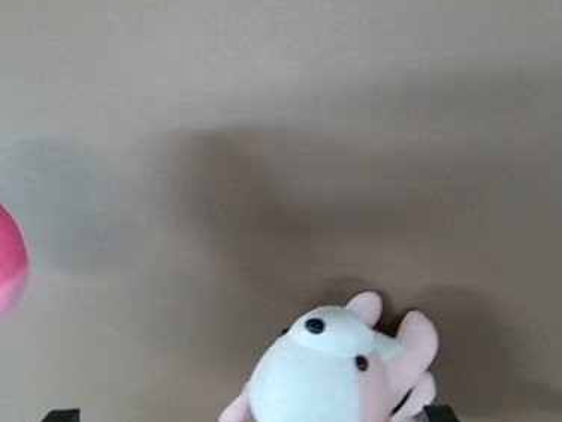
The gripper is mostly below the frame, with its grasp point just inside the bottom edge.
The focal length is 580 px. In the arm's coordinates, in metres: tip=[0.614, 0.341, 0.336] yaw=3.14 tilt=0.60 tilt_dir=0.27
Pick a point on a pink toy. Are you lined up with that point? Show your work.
Pink toy: pixel (335, 394)
Going straight down, the gripper lands at: (516, 182)
Offset right in the image ≈ -0.074 m
Offset up in the image ≈ -0.125 m
Image right, in the arm's axes = (cos(yaw), sin(yaw)) = (cos(3.14), sin(3.14)) = (-1.000, 0.002)
Image up, in the arm's axes = (-sin(yaw), cos(yaw)) = (-0.002, -1.000)
Move = offset right × image right + offset up × image up = -0.074 × (-1.000, 0.002) + (-0.125) × (-0.002, -1.000) = (0.074, 0.125) m
Target = tip + move = (0.614, 0.341) + (0.074, 0.125) = (0.688, 0.466) m
Distance to move = √(0.074² + 0.125²) = 0.145 m
Lined up (within 0.02 m)? 0.145 ≥ 0.02, so no
